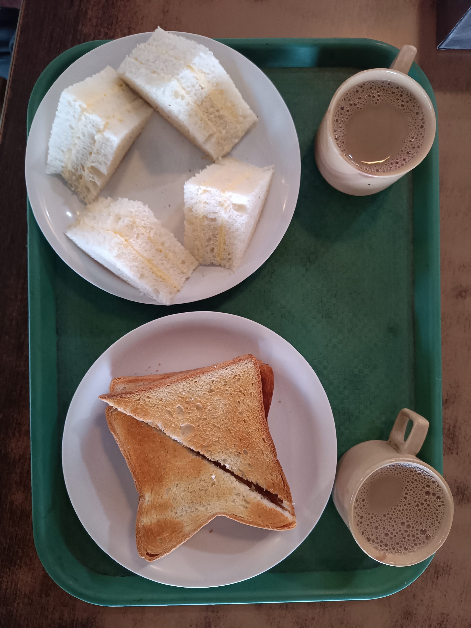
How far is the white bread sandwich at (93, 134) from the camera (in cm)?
34.8
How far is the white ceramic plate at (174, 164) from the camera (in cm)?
35.8
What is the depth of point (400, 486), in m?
0.330
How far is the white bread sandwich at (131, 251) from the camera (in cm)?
34.9
